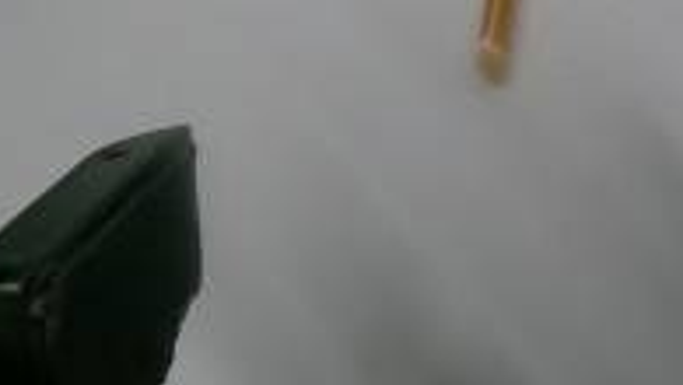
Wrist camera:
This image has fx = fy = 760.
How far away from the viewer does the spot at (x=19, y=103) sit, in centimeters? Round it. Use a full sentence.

In this image, the depth of the spot at (x=19, y=103) is roughly 20 cm.

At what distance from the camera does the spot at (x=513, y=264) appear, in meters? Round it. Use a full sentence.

From the lens, the spot at (x=513, y=264) is about 0.16 m away.

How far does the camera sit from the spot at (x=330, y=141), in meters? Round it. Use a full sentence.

The camera is separated from the spot at (x=330, y=141) by 0.18 m.

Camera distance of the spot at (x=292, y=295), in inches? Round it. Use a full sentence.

The depth of the spot at (x=292, y=295) is 7 in.

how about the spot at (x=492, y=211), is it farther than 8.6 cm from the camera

Yes

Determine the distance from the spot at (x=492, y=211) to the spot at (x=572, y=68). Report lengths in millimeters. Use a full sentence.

A straight line from the spot at (x=492, y=211) to the spot at (x=572, y=68) would be 44 mm long.

